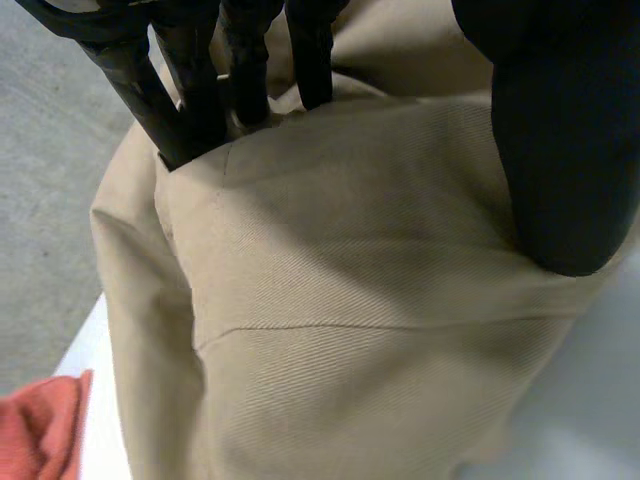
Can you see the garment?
Yes.
